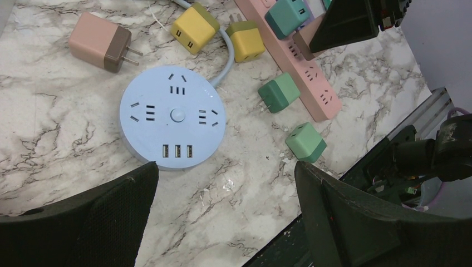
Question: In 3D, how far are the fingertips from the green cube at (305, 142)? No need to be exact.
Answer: 20 centimetres.

